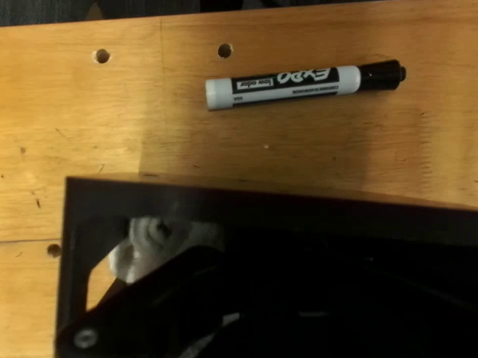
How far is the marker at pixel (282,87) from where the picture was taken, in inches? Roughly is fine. Estimated at 8 inches.
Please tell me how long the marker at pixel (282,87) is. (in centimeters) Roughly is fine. 12 centimeters.
